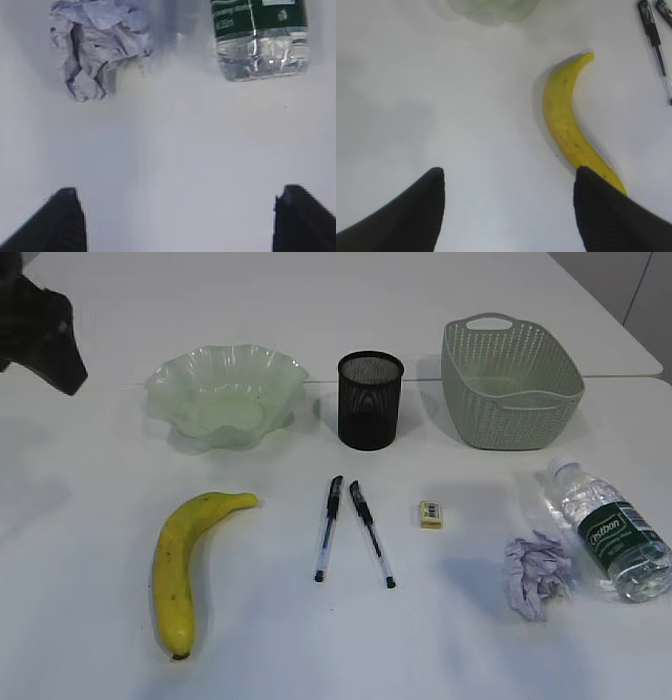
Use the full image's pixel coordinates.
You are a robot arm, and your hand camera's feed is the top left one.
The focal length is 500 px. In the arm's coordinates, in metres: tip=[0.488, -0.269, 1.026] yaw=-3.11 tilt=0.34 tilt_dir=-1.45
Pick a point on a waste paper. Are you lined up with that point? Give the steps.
Waste paper: at (99, 46)
Going straight down, the gripper lands at: (182, 102)
Error right in the image ≈ -0.051 m
Error up in the image ≈ 0.041 m
Image right, in the arm's axes = (cos(yaw), sin(yaw)) = (cos(-3.11), sin(-3.11)) = (-1.000, -0.032)
Image up, in the arm's axes = (-sin(yaw), cos(yaw)) = (0.032, -1.000)
Move = error right × image right + error up × image up = -0.051 × (-1.000, -0.032) + 0.041 × (0.032, -1.000) = (0.052, -0.039) m
New position = tip + move = (0.488, -0.269) + (0.052, -0.039) = (0.540, -0.308) m
Length of the move = √(0.052² + (-0.039)²) = 0.065 m
Lined up (within 0.02 m)? 0.065 ≥ 0.02, so no
